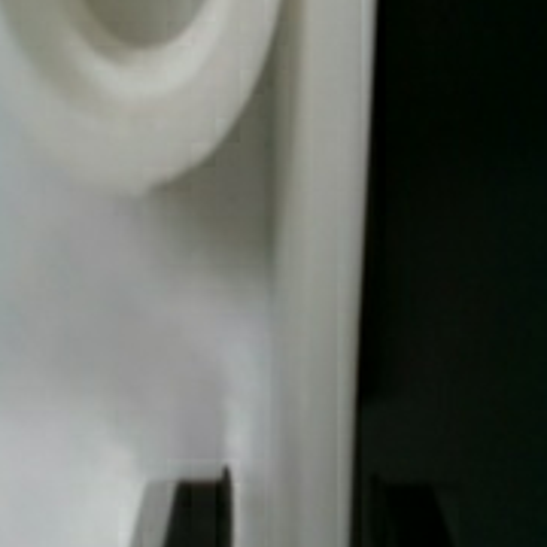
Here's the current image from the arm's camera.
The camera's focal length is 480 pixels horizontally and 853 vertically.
[request] Could you tell me how far apart the point at (527,420) and the point at (19,308) really are? Roughly is fine. Spell it out.
[reply] One hundred millimetres
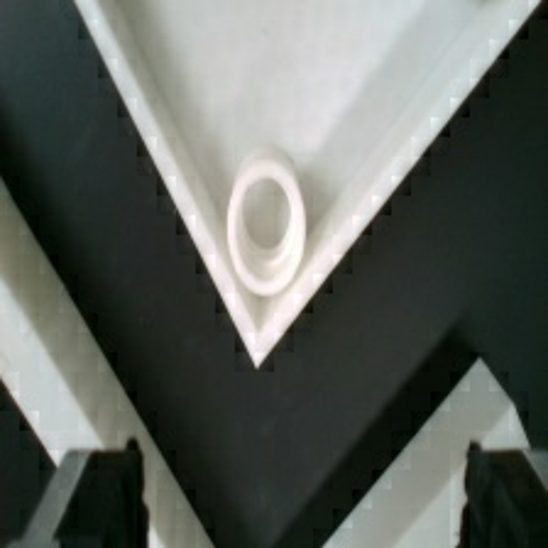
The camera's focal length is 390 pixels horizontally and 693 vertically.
[request] Could you tell me how far apart the point at (77,209) and the point at (211,143) really are? Roughly is fine. Spell it out.
[reply] Sixty-five millimetres
